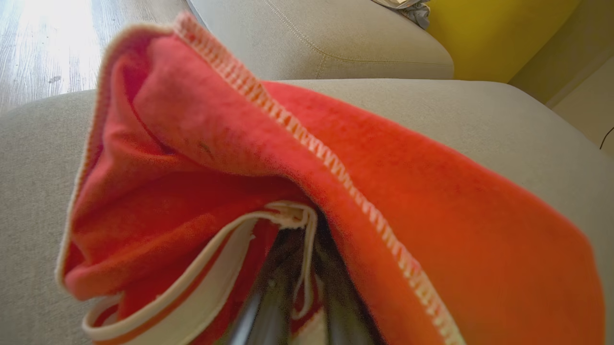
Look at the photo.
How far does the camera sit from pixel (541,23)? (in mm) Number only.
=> 584
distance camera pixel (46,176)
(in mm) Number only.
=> 160
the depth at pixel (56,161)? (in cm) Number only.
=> 16.6
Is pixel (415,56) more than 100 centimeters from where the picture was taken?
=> Nope
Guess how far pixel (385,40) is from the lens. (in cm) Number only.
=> 51.7
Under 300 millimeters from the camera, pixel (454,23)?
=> Nope
